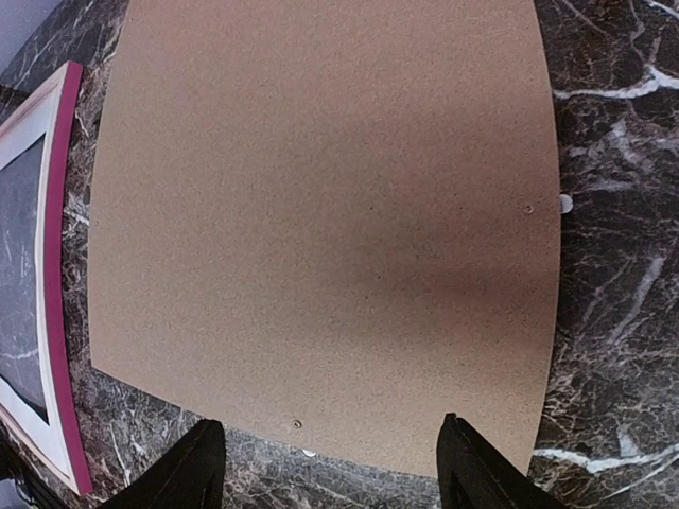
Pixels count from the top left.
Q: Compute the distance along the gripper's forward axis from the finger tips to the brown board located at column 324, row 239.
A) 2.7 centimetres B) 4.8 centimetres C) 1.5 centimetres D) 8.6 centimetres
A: D
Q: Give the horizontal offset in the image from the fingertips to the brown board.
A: 0.3 centimetres to the left
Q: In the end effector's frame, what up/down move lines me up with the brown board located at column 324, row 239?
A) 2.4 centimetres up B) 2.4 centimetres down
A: A
